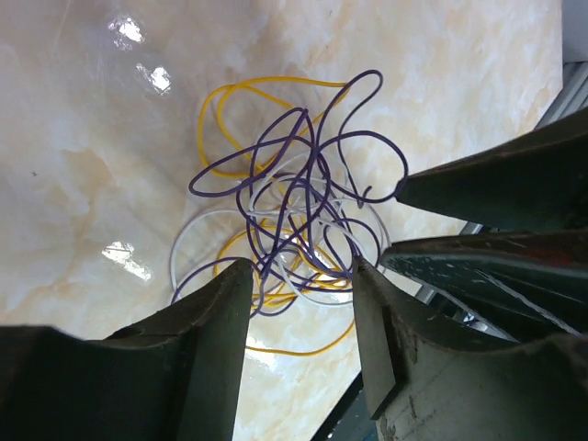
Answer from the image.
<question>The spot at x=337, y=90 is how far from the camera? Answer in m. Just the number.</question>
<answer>0.218</answer>
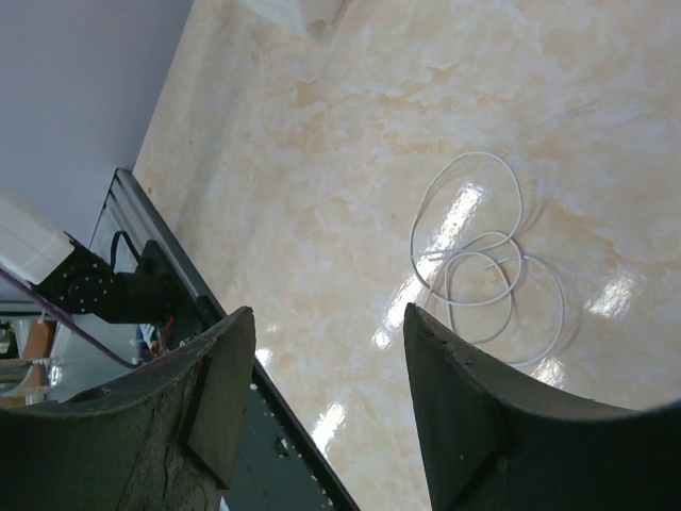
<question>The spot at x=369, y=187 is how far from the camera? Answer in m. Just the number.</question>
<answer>0.342</answer>
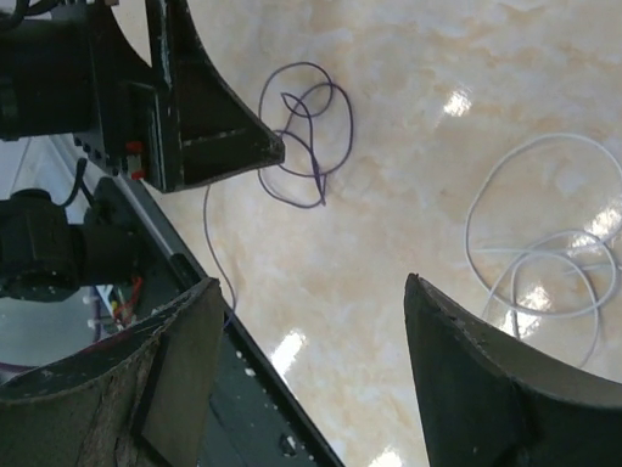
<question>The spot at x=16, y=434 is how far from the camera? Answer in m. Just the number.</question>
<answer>0.048</answer>
